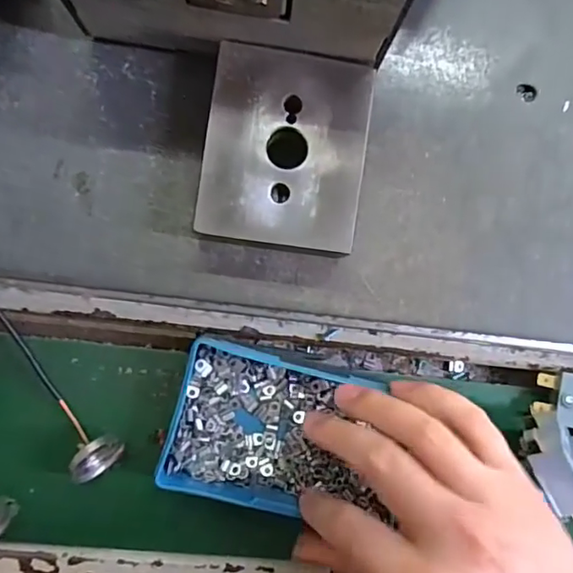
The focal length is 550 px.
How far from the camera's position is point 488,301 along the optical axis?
0.259m

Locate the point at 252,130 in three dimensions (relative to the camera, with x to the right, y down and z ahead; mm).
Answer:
(-14, -65, 228)

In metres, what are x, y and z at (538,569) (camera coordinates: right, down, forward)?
(0.097, 0.109, 0.206)

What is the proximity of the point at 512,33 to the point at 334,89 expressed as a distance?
104mm

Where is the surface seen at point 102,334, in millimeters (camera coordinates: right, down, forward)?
(-90, 24, 280)

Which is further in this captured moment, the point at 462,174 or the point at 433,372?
the point at 433,372

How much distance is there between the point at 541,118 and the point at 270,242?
15.0 centimetres

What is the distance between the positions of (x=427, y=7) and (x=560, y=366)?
199 millimetres

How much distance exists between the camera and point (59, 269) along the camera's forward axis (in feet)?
0.829

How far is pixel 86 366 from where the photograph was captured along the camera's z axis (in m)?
0.278

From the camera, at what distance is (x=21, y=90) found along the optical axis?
9.71 inches

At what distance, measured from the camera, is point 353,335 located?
283mm

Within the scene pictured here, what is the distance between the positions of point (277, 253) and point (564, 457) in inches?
6.59

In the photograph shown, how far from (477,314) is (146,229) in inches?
6.26

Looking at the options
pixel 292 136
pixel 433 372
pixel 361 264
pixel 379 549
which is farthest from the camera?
pixel 433 372

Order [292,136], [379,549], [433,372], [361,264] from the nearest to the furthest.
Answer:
[379,549]
[292,136]
[361,264]
[433,372]

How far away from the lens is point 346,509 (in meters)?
0.226

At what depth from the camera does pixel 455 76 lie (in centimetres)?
25.8

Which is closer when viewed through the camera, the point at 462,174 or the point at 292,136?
the point at 292,136

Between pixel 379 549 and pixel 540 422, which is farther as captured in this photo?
pixel 540 422

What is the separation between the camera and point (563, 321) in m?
0.259

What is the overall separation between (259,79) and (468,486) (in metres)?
0.186

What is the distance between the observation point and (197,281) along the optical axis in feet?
0.827
